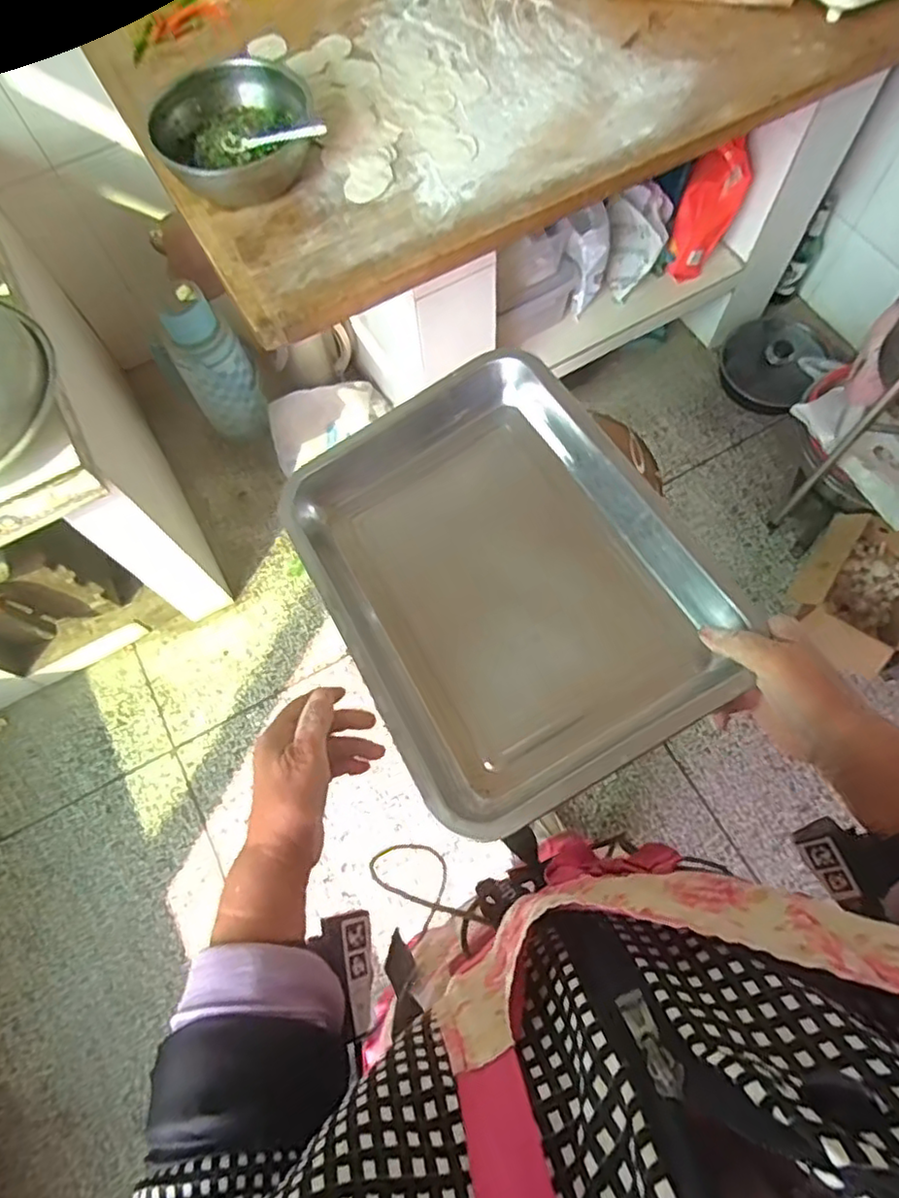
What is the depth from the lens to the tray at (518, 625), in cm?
49.7
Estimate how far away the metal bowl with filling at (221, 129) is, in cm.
89.0
